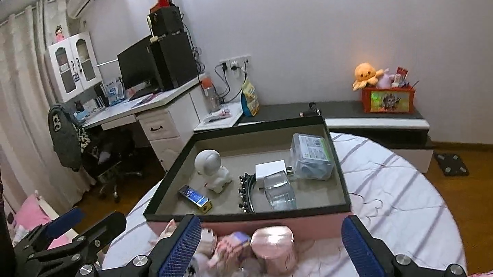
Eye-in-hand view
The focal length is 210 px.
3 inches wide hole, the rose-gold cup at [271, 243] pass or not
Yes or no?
yes
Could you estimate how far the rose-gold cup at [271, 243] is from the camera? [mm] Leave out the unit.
208
